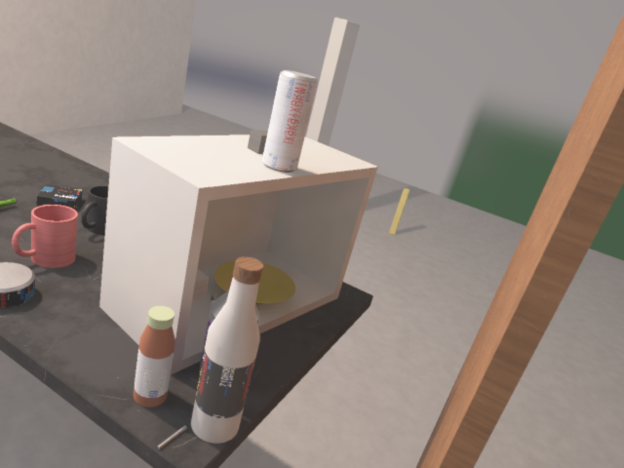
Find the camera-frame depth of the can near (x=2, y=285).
~26.7 in

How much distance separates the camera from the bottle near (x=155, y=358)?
~22.1 in

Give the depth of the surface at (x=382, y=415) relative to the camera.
~74.1 in

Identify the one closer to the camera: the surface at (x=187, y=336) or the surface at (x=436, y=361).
the surface at (x=187, y=336)

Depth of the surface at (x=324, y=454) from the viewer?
~64.3 in

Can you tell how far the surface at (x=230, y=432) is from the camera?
~22.5 in

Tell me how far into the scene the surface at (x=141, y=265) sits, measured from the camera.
~25.6 in

